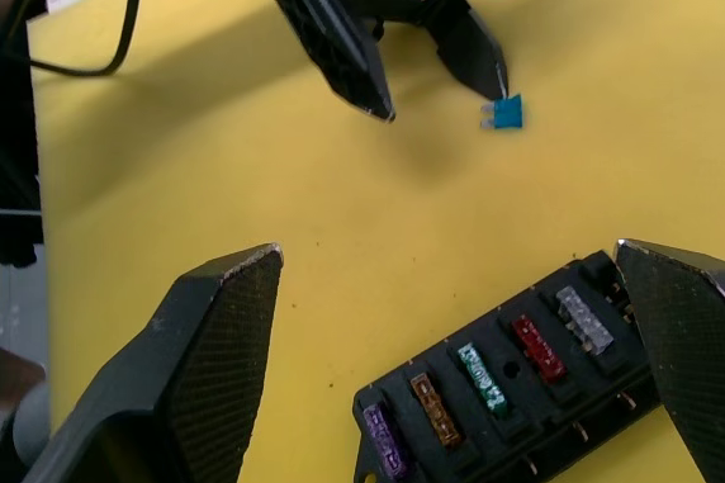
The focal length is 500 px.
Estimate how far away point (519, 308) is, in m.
0.159
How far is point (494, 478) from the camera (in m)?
0.140
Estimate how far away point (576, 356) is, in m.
0.146
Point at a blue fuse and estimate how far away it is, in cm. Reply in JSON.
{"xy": [508, 110], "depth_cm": 22.6}
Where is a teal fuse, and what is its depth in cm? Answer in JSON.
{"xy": [491, 392], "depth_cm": 14.3}
